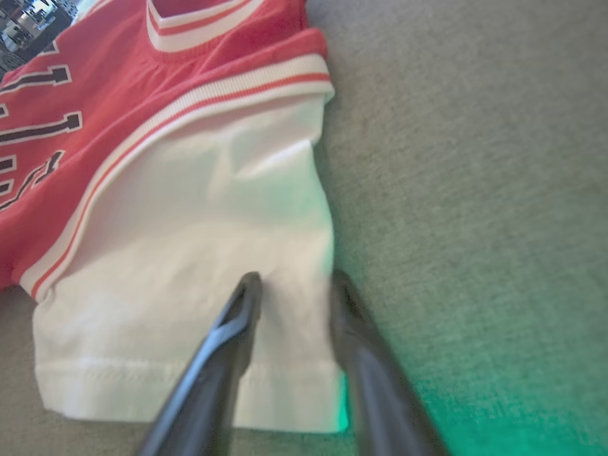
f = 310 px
sensor-to-white sleeve at 187,253 distance - 104 millimetres
distance from the white sleeve at 187,253 to pixel 230,33 - 89 millimetres
pixel 158,113 z-depth - 116 millimetres
pixel 230,33-pixel 288,160 closer to camera - pixel 288,160
depth reading for pixel 102,342 - 100 millimetres
pixel 152,108 distance from lens - 119 millimetres
pixel 63,139 observed depth - 166 millimetres
pixel 433,301 camera distance - 85 millimetres
